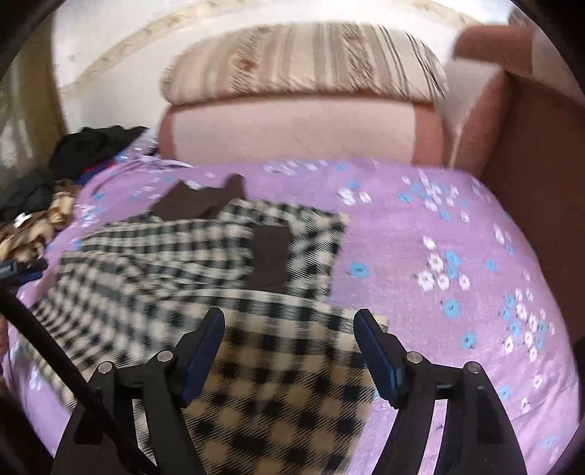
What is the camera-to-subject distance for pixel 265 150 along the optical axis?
491mm

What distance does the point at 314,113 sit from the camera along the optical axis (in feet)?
1.406

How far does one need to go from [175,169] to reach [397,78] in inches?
23.75

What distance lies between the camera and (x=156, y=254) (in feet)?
0.795

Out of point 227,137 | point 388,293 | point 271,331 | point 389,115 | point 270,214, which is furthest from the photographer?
point 227,137

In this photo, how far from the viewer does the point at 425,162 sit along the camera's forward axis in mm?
452

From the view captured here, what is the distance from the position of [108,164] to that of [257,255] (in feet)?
2.516

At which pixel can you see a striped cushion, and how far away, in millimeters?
(300, 62), 365 millimeters

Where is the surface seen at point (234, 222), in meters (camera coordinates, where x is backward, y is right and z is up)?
(-0.275, -0.069, 0.036)

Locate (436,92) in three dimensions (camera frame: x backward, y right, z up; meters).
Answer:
(-0.336, 0.342, 0.370)

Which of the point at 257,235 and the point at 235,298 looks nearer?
the point at 235,298

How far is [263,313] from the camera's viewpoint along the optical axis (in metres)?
0.176

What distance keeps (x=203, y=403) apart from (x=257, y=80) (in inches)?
21.87

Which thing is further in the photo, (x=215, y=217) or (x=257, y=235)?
(x=215, y=217)

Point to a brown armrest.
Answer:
(538, 154)

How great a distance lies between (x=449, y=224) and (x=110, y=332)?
1.560 ft

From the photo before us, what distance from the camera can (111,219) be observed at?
0.383 meters

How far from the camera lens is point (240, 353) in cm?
15.7

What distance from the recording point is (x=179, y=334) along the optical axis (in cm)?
16.4
